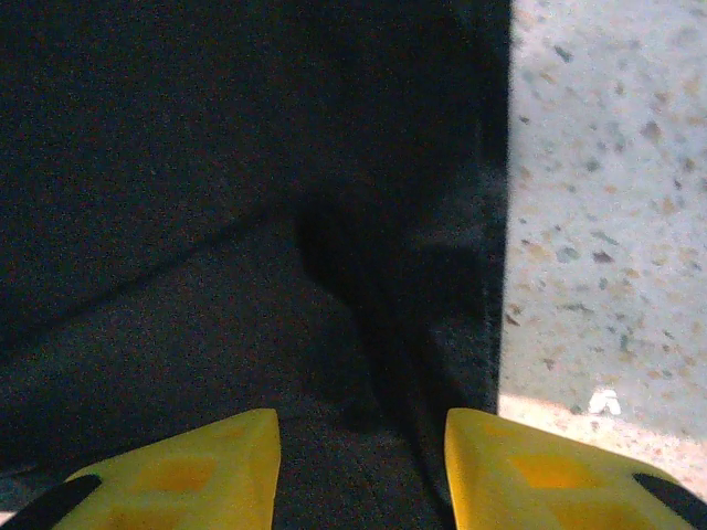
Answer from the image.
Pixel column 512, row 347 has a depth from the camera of 0.10 m.
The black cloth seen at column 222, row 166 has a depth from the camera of 0.11 m.
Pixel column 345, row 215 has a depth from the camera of 0.10 m.
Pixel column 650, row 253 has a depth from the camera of 0.08 m.
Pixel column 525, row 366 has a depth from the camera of 0.10 m.
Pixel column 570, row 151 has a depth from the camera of 0.08 m.
